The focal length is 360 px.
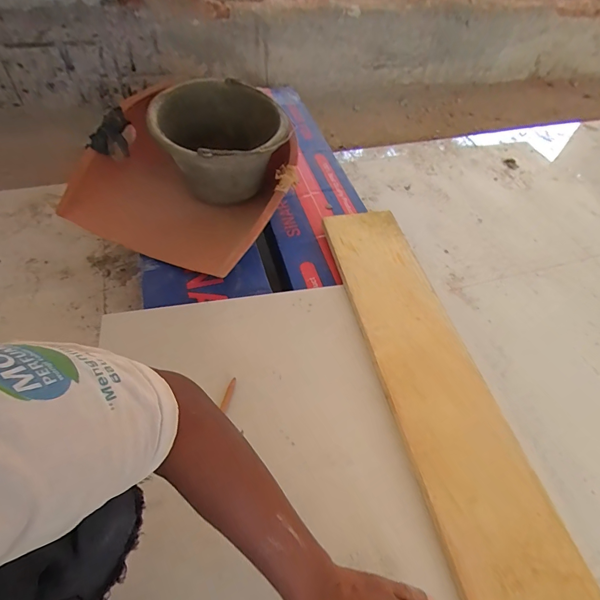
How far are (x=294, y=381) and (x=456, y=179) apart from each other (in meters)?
0.896

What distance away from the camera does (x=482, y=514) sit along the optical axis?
43.5cm

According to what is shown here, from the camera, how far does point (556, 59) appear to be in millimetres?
1515

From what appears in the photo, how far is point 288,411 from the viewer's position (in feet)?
1.682

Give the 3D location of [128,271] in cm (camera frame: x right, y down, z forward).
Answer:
(-39.4, -6.6, 82.4)

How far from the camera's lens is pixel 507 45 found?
142.2 centimetres

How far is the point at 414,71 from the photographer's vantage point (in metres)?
1.368

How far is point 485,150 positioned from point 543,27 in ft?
2.194

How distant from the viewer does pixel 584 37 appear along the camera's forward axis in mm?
1463

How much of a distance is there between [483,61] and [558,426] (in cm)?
146.7

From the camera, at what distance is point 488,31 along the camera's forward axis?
1371 millimetres

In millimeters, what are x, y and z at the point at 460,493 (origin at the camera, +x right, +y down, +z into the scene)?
(200, 241, 447)

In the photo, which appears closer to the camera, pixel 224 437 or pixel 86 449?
pixel 86 449

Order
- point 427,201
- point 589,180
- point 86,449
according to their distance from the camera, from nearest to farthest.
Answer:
1. point 86,449
2. point 427,201
3. point 589,180

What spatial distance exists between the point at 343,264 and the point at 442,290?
300mm

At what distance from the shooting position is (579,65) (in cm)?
156.3

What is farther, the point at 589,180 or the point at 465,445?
the point at 589,180

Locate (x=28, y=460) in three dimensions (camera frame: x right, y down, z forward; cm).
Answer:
(-13.4, 7.9, 17.6)

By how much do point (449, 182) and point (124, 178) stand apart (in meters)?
0.898

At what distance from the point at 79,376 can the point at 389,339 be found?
452 millimetres

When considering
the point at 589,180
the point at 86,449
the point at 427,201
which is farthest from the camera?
the point at 589,180

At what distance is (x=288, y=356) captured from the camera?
0.564 meters

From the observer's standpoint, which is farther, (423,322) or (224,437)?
(423,322)
